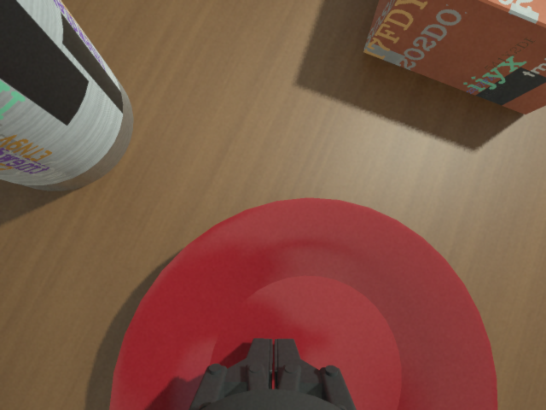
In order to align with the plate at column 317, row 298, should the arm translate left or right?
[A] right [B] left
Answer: [A]
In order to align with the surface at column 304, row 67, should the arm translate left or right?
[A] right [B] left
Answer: [A]
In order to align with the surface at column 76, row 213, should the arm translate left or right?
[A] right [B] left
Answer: [B]
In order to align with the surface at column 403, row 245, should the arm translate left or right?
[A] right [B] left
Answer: [A]
